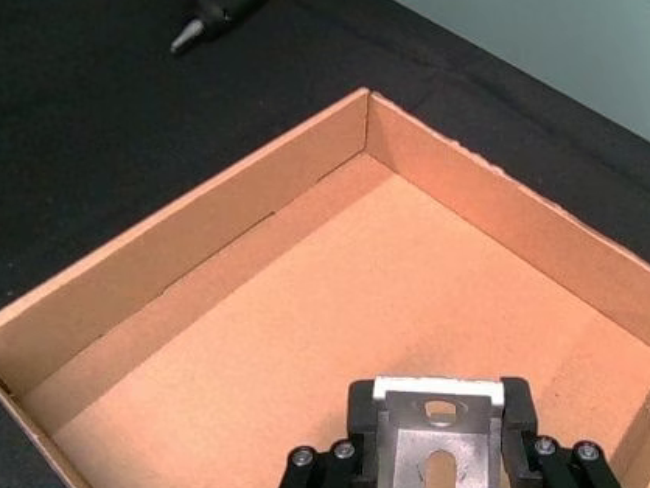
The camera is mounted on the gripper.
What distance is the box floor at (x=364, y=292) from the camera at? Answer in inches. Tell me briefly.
Roughly 10.8 in from the viewpoint.
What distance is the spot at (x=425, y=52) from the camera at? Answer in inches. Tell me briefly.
Roughly 15.4 in from the viewpoint.
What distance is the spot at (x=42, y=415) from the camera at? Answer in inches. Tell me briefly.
Roughly 9.4 in from the viewpoint.
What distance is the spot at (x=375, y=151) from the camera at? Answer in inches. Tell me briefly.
Roughly 12.8 in from the viewpoint.
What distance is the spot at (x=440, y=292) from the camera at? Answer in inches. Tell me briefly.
Roughly 10.9 in from the viewpoint.
